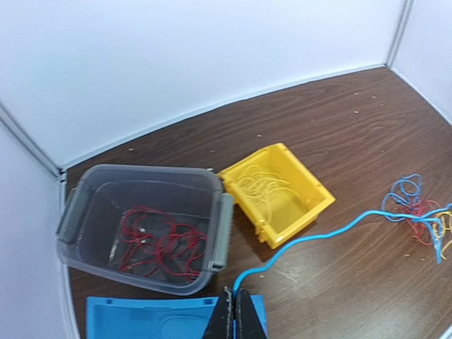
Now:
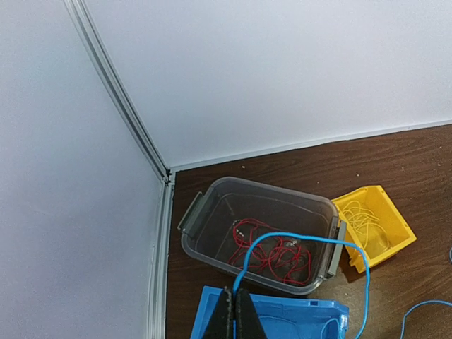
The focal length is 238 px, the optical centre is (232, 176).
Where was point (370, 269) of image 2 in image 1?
[286, 241]
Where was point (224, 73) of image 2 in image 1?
[88, 50]
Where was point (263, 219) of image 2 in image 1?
[150, 205]
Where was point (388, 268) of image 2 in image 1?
[309, 236]
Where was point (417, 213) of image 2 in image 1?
[336, 168]
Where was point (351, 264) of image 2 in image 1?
[261, 240]
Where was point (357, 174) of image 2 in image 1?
[259, 135]
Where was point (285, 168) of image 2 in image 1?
[175, 142]
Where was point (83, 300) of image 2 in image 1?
out of view
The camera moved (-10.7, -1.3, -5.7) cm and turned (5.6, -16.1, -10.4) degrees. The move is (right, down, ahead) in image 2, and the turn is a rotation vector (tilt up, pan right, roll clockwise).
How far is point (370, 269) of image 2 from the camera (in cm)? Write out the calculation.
Same point in image 1: (286, 241)
Lens distortion: too large to triangulate
Depth by eye ≈ 40.3 cm
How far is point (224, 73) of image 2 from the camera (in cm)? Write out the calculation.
Same point in image 1: (88, 50)
Lens distortion: too large to triangulate
Depth by eye ≈ 51.6 cm
